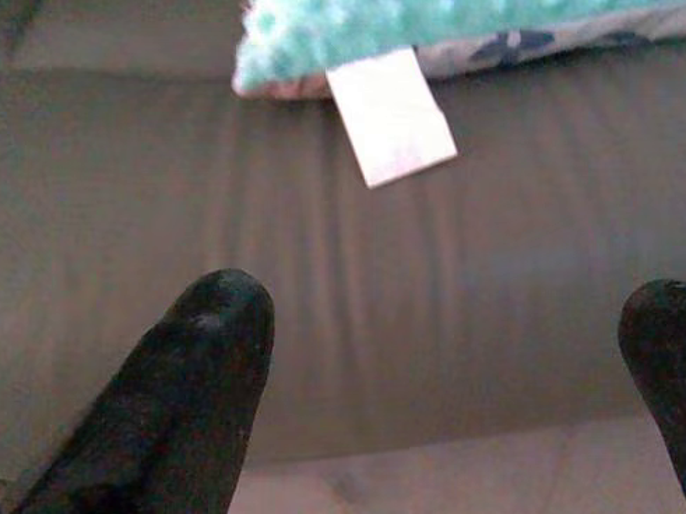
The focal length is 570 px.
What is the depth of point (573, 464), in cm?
64.2
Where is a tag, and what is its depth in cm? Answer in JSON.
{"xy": [391, 133], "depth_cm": 28.1}
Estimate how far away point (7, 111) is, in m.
0.35
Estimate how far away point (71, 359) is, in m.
0.27
